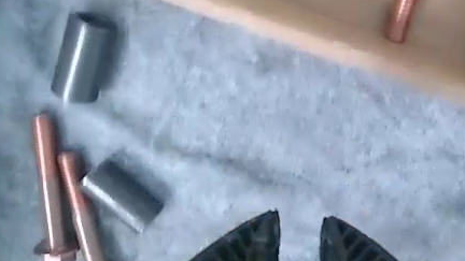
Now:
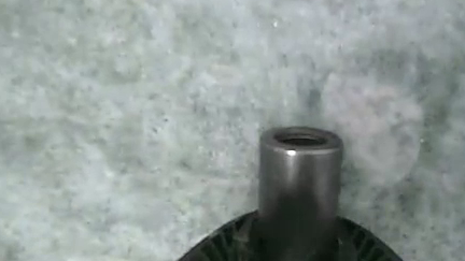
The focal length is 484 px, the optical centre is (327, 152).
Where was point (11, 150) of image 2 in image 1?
[271, 189]
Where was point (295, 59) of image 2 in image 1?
[440, 194]
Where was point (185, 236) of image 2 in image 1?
hidden
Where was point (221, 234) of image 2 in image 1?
on the gripper
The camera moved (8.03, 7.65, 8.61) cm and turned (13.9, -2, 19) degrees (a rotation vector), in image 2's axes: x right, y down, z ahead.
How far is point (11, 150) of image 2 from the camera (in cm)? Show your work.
Same point in image 1: (271, 189)
Lens distortion: small
With the camera's turn undone = (271, 189) rotated by (-13.9, 2, -19) degrees = (321, 324)
Disparity in x = 321 - 11 = 310 px
Pixels from centre = 321 - 327 = -6 px
Depth = (focal length * move right - pixels from centre * move ahead) / disparity = (484 * 8.03 - (-6) * 8.61) / 310 = (3886.52 - (-51.66)) / 310 = 3938.18 / 310 = 12.7 cm
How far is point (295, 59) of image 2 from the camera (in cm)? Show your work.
Same point in image 1: (440, 194)
Lens distortion: small
With the camera's turn undone = (440, 194) rotated by (-13.9, 2, -19) degrees = (491, 271)
Disparity in y = 271 - 59 = 212 px
Pixels from centre = 271 - 152 = 119 px
Depth = (focal length * move down - pixels from centre * move ahead) / disparity = (484 * 7.65 - 119 * 8.61) / 212 = (3702.6 - 1024.59) / 212 = 2678.01 / 212 = 12.6 cm
